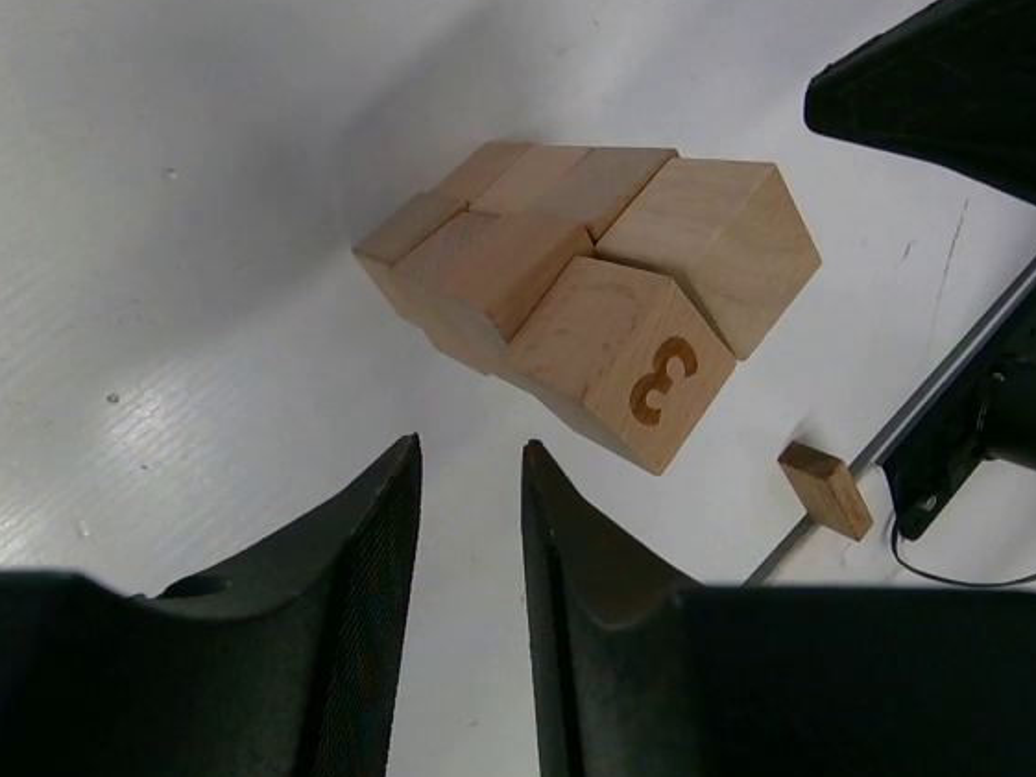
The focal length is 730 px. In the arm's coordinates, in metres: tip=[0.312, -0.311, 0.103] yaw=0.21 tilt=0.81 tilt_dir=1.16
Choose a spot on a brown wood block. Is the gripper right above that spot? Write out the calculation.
Brown wood block: pixel (475, 174)
Spot straight below the gripper: (324, 353)
Gap right in the image ≈ 0.044 m
Gap up in the image ≈ 0.055 m
Image right, in the arm's axes = (cos(yaw), sin(yaw)) = (cos(0.21), sin(0.21)) = (0.978, 0.208)
Image up, in the arm's axes = (-sin(yaw), cos(yaw)) = (-0.208, 0.978)
Move = gap right × image right + gap up × image up = 0.044 × (0.978, 0.208) + 0.055 × (-0.208, 0.978) = (0.032, 0.063) m
Goal = tip + move = (0.312, -0.311) + (0.032, 0.063) = (0.344, -0.248) m
Distance to move = √(0.032² + 0.063²) = 0.071 m
Lined up (within 0.02 m)? 0.071 ≥ 0.02, so no
